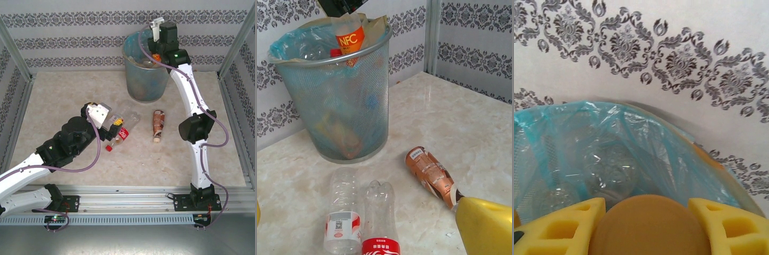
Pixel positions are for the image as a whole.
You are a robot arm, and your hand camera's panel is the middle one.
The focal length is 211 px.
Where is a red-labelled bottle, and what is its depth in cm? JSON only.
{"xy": [381, 226], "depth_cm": 35.2}
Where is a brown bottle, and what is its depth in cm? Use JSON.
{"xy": [431, 173], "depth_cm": 41.2}
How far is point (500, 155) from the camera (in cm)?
48.2
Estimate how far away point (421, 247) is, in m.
0.362
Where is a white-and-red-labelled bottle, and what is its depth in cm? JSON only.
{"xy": [343, 213], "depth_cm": 36.8}
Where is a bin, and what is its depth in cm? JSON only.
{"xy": [333, 101], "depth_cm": 39.8}
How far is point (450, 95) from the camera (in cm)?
70.1
